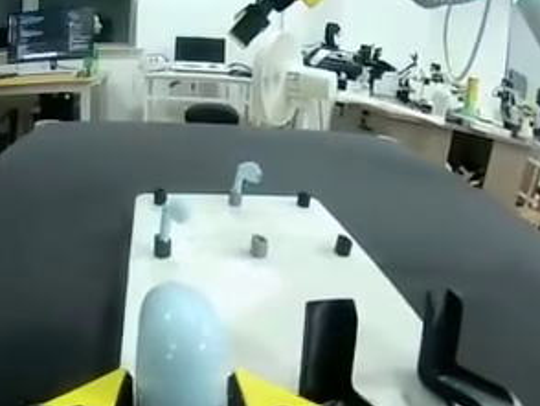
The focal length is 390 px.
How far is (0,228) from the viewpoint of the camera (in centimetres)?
23.3

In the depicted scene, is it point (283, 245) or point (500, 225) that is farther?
point (500, 225)

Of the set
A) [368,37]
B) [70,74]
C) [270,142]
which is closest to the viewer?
[270,142]

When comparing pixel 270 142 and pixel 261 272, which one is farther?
pixel 270 142

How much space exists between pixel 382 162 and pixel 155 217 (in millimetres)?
399

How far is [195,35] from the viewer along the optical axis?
2546mm

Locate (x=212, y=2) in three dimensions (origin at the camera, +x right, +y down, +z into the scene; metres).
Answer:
(-0.343, -1.436, 2.490)

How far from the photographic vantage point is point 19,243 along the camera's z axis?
22.0 centimetres

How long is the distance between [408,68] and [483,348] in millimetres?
2702

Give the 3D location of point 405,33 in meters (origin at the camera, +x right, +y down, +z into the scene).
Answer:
(1.165, -1.358, 2.827)

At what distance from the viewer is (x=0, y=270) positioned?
7.35 inches

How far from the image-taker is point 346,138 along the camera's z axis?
2.311 ft

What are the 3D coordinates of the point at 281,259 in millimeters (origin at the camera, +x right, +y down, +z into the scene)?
(8, 35, 240)

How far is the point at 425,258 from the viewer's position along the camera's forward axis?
28.6cm

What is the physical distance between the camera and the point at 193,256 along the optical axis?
0.228 m

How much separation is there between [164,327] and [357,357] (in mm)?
106

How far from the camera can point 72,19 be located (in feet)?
6.343

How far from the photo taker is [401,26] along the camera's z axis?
2.801 m

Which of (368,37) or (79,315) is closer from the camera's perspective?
(79,315)

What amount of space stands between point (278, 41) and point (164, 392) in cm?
126.2

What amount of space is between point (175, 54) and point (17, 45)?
1040 millimetres

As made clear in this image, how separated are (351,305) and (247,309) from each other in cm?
6.6

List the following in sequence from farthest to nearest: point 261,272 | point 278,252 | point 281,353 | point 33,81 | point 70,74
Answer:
1. point 70,74
2. point 33,81
3. point 278,252
4. point 261,272
5. point 281,353
